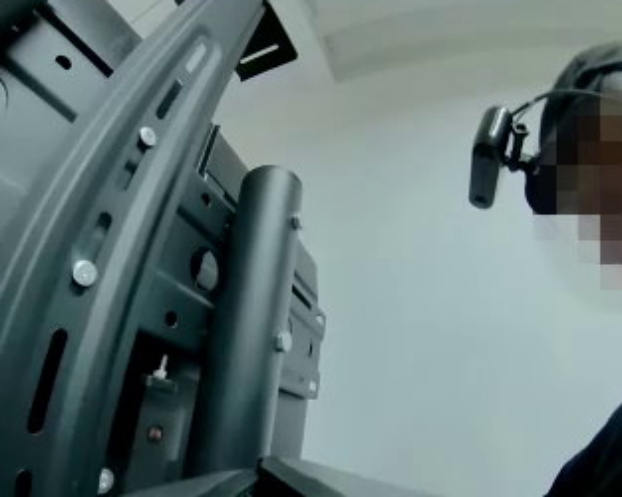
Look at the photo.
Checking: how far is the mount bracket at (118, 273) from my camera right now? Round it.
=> The depth is 13 cm.
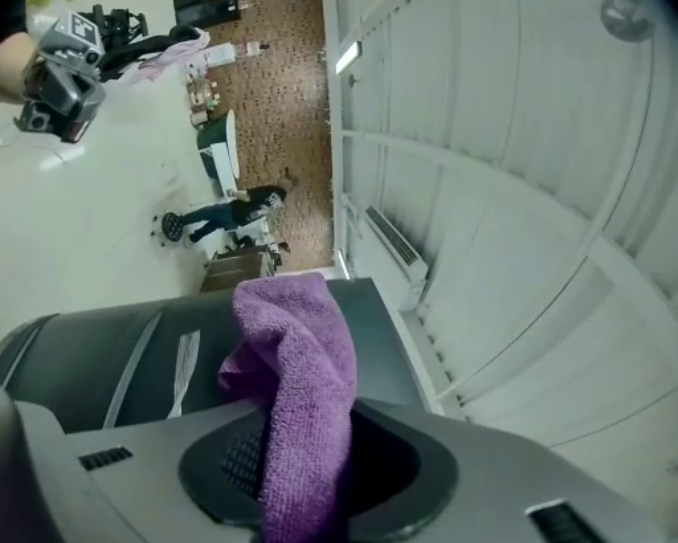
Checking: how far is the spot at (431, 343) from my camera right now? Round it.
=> The depth is 207 cm.
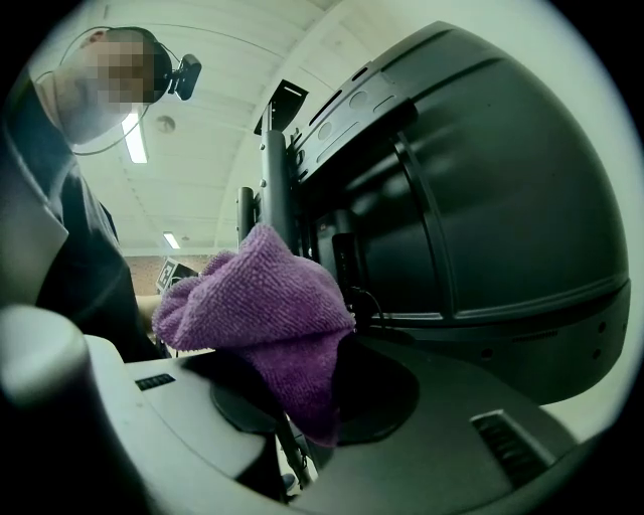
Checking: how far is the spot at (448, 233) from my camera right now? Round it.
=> The depth is 16 cm.
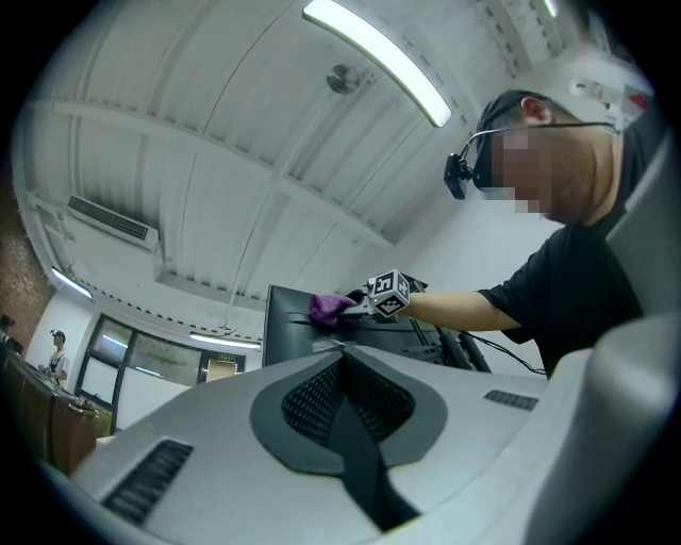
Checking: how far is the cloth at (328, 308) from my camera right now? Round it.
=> The depth is 39 cm.
